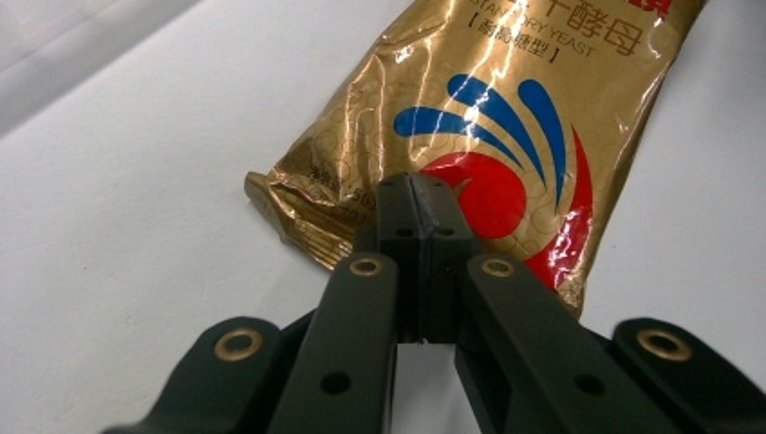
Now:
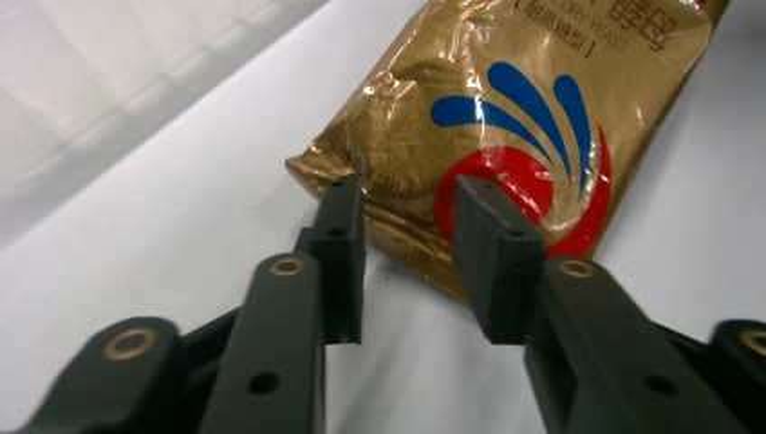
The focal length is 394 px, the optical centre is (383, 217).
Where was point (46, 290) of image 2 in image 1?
out of view
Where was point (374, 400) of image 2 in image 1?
hidden
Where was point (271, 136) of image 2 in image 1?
[223, 93]
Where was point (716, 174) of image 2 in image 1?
[709, 148]
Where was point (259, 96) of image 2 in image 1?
[208, 47]
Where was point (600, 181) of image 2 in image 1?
moved
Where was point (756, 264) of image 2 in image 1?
[748, 244]
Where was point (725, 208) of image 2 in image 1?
[718, 185]
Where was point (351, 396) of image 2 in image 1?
hidden
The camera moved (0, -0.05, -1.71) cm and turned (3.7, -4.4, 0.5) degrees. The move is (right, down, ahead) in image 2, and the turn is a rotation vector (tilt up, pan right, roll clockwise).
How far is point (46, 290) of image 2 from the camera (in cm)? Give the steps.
Same point in image 1: out of view, so can't triangulate
Depth by eye ~ 12.4 cm
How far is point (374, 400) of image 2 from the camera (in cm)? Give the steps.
Same point in image 1: hidden, so can't triangulate
Depth by eye ~ 10.8 cm
